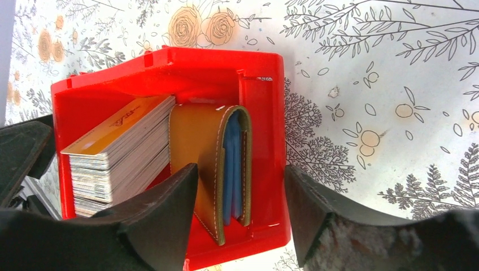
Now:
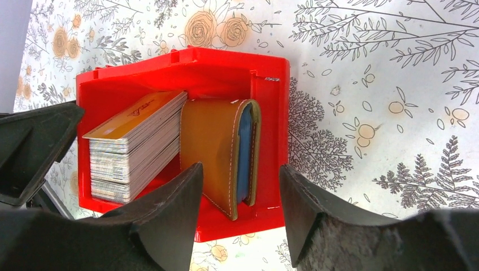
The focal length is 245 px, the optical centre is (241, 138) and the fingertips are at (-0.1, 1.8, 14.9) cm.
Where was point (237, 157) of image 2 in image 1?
[222, 173]
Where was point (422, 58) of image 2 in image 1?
[434, 52]
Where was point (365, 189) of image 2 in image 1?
[369, 204]
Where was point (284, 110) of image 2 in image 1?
[279, 113]
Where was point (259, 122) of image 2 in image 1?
[249, 130]
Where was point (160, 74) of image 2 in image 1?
[137, 80]
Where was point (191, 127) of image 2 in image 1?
[179, 135]
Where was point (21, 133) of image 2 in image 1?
out of view
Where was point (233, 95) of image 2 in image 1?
[223, 99]
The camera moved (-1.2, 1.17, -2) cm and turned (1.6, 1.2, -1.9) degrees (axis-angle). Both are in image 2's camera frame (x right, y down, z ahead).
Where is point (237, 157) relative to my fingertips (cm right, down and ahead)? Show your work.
Same point in image 1: (222, 173)
Lens distortion: small
With the camera's turn undone = (222, 173) rotated by (-1.6, -1.2, 1.9) degrees = (215, 179)
Disparity in x = 215 - 237 = -22 px
Pixels from centre = 215 - 241 = -26 px
Depth = (focal length · move right - pixels from centre · move ahead) / disparity = (245 · (-1.2) - (-26) · (-2)) / (-22) = (-294 - 52) / (-22) = -346 / (-22) = 15.7 cm
Right of the camera = (x - centre x) · depth / focal length = (237 - 241) · 15.7 / 245 = -0.3 cm
Down from the camera = (y - centre y) · depth / focal length = (157 - 138) · 15.7 / 245 = 1.2 cm
Offset = (right, down, depth) - fingertips = (-0.3, 1.2, 15.7) - (-0.1, 1.8, 14.9) = (-0.2, -0.6, 0.8) cm
Would the fingertips close on that exact spot? maybe
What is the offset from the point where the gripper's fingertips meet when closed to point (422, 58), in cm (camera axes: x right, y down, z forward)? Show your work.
Same point in image 1: (434, 52)
Lens distortion: small
With the camera's turn undone = (434, 52) rotated by (-1.6, -1.2, 1.9) degrees = (427, 67)
Disparity in y = 67 - 58 = 9 px, too small to triangulate
Estimated depth ≈ 15.5 cm
Right of the camera ≈ 11.6 cm
Down from the camera ≈ -5.1 cm
Offset = (right, down, depth) - fingertips = (11.6, -5.1, 15.5) - (-0.1, 1.8, 14.9) = (11.7, -6.9, 0.6) cm
Would the fingertips close on that exact spot? no
